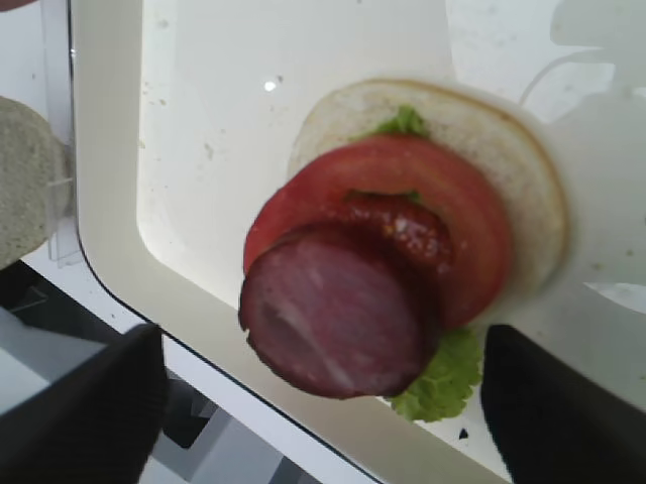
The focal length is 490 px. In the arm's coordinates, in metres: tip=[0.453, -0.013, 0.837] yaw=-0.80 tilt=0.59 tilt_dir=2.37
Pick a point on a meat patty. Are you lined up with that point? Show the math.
Meat patty: pixel (333, 321)
Going straight down, the gripper lands at: (358, 330)
Error right in the image ≈ -0.008 m
Error up in the image ≈ 0.001 m
Image right, in the arm's axes = (cos(yaw), sin(yaw)) = (cos(-0.80), sin(-0.80)) = (0.697, -0.717)
Image up, in the arm's axes = (-sin(yaw), cos(yaw)) = (0.717, 0.697)
Move = error right · image right + error up · image up = -0.008 · (0.697, -0.717) + 0.001 · (0.717, 0.697) = (-0.005, 0.006) m
Goal = tip + move = (0.453, -0.013) + (-0.005, 0.006) = (0.448, -0.007) m
Length of the move = √((-0.005)² + 0.006²) = 0.008 m
Lined up (within 0.02 m)? 0.008 < 0.02, so yes
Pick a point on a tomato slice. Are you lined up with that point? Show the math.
Tomato slice: pixel (460, 217)
Going straight down, the gripper lands at: (358, 330)
Error right in the image ≈ 0.019 m
Error up in the image ≈ 0.032 m
Image right, in the arm's axes = (cos(yaw), sin(yaw)) = (cos(-0.80), sin(-0.80)) = (0.697, -0.717)
Image up, in the arm's axes = (-sin(yaw), cos(yaw)) = (0.717, 0.697)
Move = error right · image right + error up · image up = 0.019 · (0.697, -0.717) + 0.032 · (0.717, 0.697) = (0.036, 0.009) m
Goal = tip + move = (0.453, -0.013) + (0.036, 0.009) = (0.489, -0.004) m
Length of the move = √(0.036² + 0.009²) = 0.037 m
Lined up (within 0.02 m)? 0.037 ≥ 0.02, so no
